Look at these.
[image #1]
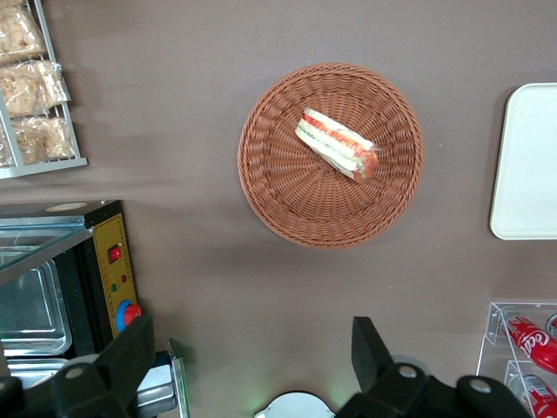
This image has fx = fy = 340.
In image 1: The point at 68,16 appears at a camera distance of fifty-five centimetres.
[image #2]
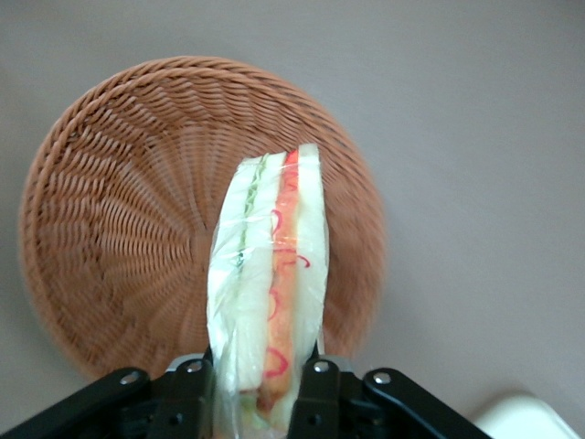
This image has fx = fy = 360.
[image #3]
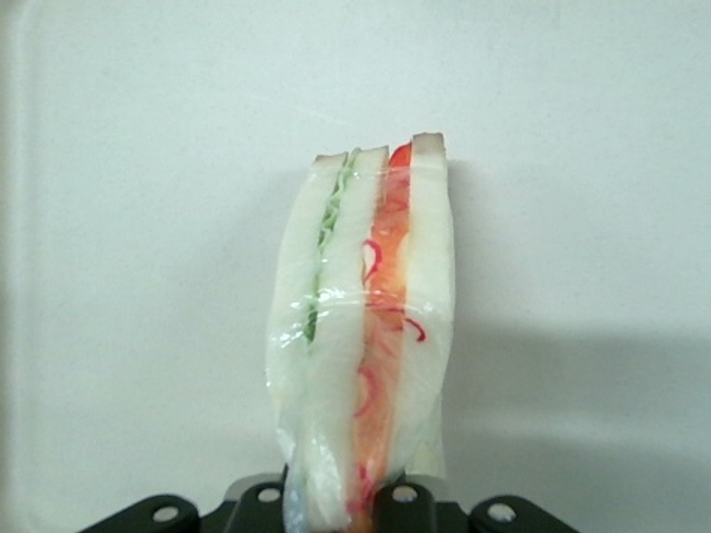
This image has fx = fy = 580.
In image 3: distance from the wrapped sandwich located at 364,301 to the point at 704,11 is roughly eighteen centimetres
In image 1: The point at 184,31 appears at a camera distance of fifty-five centimetres.
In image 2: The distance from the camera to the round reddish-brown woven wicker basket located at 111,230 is thirty-two centimetres.
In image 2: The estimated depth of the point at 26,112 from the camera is thirty-two centimetres.
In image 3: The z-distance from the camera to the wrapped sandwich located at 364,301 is fourteen centimetres.
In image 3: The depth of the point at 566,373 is twenty-three centimetres.
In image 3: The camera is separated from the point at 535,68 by twenty-two centimetres.
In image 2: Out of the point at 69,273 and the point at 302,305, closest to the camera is the point at 302,305.
